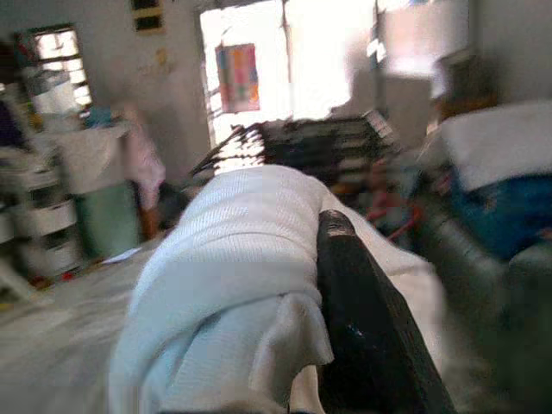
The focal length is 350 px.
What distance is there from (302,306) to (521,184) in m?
1.07

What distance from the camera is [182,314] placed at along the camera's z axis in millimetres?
63

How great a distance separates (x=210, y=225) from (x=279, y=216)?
16 mm

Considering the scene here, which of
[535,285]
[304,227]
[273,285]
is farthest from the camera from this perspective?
[535,285]

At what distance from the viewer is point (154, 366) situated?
0.06 m

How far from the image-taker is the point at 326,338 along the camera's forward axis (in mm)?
63

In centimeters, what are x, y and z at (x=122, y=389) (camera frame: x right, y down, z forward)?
(-2.9, 3.5, 6.5)

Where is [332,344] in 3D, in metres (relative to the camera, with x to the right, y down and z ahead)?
(0.010, 0.026, 0.063)

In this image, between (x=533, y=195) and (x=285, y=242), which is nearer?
(x=285, y=242)

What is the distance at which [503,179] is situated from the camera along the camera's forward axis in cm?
94.1

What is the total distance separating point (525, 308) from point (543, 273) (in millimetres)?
114

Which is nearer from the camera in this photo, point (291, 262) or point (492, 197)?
point (291, 262)

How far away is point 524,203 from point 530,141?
0.538 feet

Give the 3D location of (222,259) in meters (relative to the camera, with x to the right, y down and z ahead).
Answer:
(-0.011, 0.011, 0.068)

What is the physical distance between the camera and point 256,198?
0.09 meters

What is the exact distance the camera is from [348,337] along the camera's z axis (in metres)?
0.06

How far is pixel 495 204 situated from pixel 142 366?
114.3 cm

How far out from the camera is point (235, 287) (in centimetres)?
6.3

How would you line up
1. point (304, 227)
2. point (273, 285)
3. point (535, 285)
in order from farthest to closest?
point (535, 285) → point (304, 227) → point (273, 285)

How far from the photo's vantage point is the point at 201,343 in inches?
2.41

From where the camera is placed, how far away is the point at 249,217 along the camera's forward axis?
7.9 centimetres

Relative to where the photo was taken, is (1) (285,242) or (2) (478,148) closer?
(1) (285,242)

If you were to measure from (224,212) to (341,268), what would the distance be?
0.03 meters
